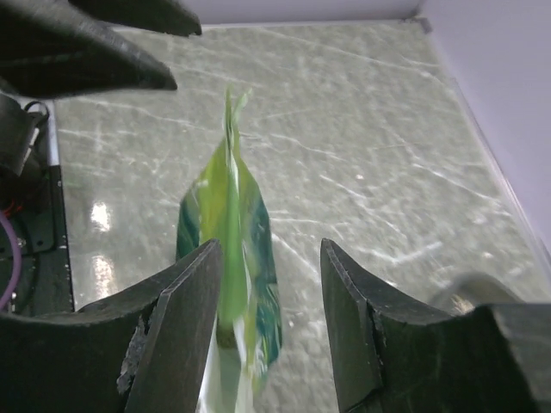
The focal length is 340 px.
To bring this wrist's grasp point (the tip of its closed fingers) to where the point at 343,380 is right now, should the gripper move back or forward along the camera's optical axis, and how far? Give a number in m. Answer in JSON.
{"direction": "back", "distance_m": 0.059}

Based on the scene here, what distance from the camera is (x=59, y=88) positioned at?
16.9 cm

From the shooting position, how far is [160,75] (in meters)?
0.163

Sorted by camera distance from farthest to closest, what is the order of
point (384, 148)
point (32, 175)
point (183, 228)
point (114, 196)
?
1. point (384, 148)
2. point (114, 196)
3. point (32, 175)
4. point (183, 228)

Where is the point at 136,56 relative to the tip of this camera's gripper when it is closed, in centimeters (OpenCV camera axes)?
(-6.1, -8.7, 0.5)

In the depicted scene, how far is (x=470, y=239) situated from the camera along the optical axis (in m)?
0.567

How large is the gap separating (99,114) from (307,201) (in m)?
0.336

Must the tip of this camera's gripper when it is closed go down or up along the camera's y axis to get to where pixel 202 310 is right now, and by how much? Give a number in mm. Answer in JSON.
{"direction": "down", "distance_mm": 17}

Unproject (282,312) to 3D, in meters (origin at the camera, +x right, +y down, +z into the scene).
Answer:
(0.001, 0.146, 0.457)

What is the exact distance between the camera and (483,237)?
57.5 centimetres

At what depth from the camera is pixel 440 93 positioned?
0.671 m

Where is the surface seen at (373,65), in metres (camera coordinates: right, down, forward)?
(0.177, -0.270, 0.654)

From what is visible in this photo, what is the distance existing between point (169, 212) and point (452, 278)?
1.461 ft

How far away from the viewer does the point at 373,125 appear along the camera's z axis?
60.3cm

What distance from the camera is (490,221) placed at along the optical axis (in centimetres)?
59.0

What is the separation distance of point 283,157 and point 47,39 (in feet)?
1.336

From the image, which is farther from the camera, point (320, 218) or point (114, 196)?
point (320, 218)

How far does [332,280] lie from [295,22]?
2.165ft

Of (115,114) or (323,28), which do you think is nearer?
(115,114)

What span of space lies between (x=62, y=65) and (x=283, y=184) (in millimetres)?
381

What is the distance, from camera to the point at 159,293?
0.085 m

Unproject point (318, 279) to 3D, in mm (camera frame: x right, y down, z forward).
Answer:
(53, 107, 485)

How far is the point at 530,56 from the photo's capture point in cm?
56.3

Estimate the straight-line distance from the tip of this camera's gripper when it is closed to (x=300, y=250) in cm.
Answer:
34.8

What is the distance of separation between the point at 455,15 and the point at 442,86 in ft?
0.481

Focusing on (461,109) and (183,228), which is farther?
(461,109)

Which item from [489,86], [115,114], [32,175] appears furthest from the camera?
[489,86]
